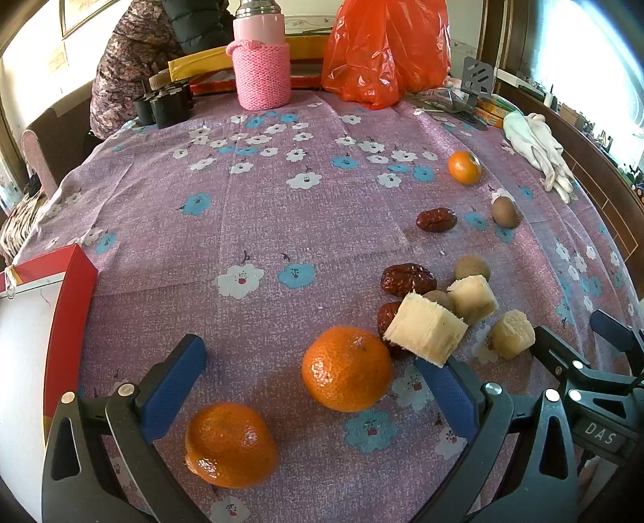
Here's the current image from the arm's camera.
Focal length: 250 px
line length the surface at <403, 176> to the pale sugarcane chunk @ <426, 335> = 160 millimetres
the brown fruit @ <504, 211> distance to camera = 149 millimetres
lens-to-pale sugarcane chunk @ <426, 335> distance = 73 millimetres
